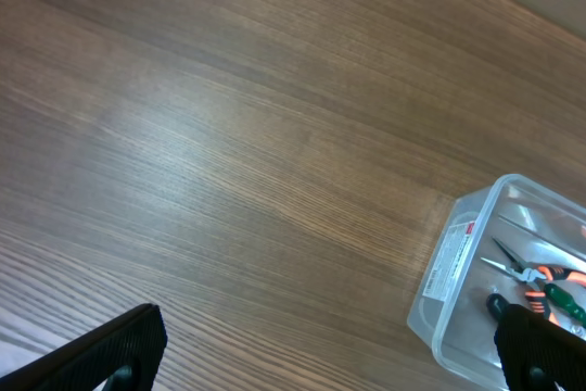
[request] Am I, at my fingertips, closer than 950 mm to the container located at (553,232)?
[reply] Yes.
[request] Determine if the screwdriver located at (561,298) is positioned left of the end effector.
[reply] No.
[request] What's the forward offset of the screwdriver located at (561,298) from the fingertips along the tool axis?
[reply] 243 mm or so.
